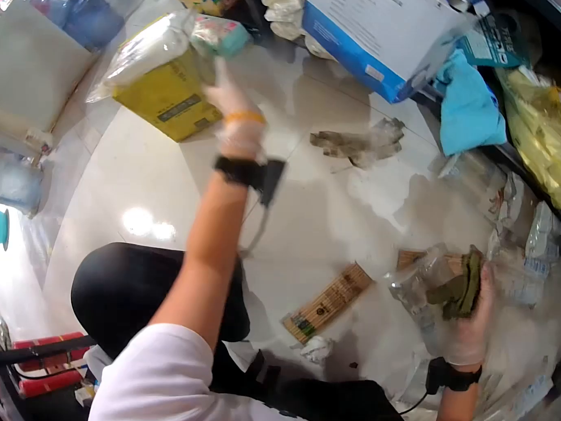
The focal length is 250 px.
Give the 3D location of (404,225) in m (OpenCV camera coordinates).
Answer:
(0.308, 0.041, 0.569)

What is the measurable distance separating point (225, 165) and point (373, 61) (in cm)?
32.9

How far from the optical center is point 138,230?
2.511 ft

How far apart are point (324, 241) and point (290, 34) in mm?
543

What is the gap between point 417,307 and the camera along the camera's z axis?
0.49m

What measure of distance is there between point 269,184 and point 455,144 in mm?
489

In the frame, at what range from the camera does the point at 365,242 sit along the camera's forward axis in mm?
607

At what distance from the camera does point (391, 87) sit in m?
0.40

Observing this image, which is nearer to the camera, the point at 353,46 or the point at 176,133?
the point at 353,46

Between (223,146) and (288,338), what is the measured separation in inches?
20.01

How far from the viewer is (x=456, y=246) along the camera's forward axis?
512 mm

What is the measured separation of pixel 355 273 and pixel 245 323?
31.6 centimetres

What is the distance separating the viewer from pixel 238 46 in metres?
0.63

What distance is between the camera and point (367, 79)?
1.409 feet

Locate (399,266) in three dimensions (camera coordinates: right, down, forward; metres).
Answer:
(0.291, 0.141, 0.554)

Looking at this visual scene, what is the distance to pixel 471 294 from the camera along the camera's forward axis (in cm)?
27.6

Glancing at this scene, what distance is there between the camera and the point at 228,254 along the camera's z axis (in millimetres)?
332

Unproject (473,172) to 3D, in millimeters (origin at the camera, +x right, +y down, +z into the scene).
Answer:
(496, -89, 497)

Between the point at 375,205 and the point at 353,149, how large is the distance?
15.4cm
